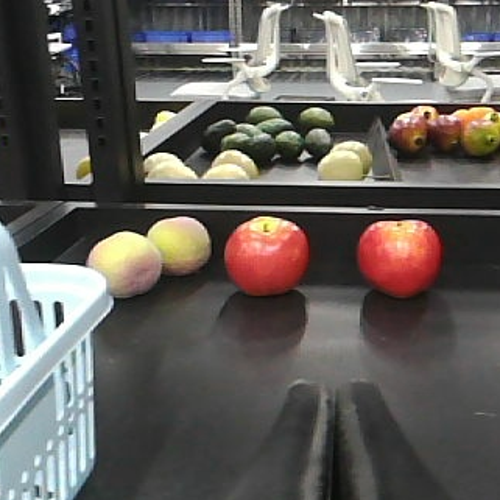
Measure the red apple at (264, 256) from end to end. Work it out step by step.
Physical span ≈ 9.6 cm
Edges: (225, 256), (309, 256)
Span in pixels = 309 - 225 = 84 px
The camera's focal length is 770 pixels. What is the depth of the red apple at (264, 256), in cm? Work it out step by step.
Depth = focal length × physical span / span in pixels = 770 × 9.6 / 84 = 88.0 cm
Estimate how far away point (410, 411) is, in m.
0.662
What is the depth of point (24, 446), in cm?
45.0
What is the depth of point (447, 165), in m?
1.475
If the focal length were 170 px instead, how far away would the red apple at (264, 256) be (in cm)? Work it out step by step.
Depth = focal length × physical span / span in pixels = 170 × 9.6 / 84 = 19.4 cm
